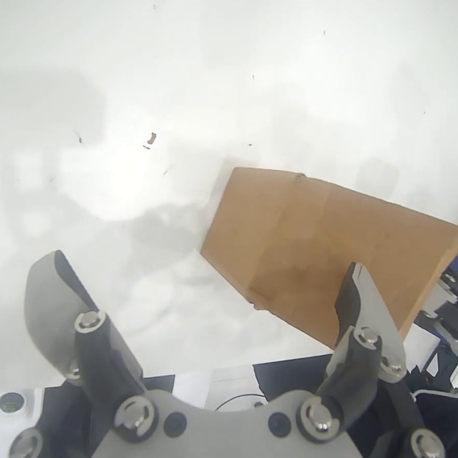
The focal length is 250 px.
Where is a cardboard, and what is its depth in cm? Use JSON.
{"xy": [285, 235], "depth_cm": 15.1}
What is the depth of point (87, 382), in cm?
6.4
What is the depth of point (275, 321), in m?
0.288
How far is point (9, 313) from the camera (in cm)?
16.6
